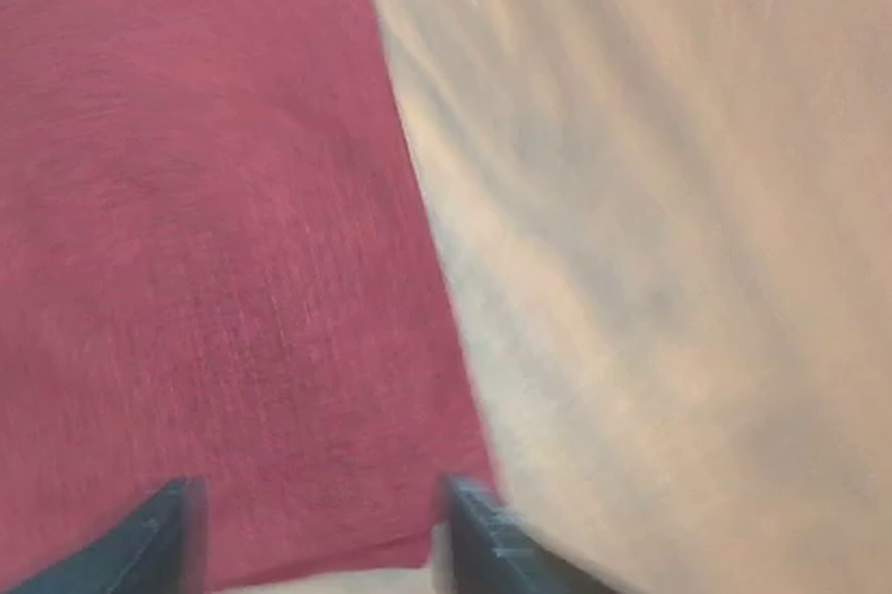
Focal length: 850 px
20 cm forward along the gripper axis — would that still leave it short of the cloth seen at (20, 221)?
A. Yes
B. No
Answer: B. No
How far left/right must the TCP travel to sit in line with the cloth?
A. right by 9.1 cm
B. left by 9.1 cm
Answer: B. left by 9.1 cm
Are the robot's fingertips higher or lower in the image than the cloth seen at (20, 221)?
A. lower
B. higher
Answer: A. lower
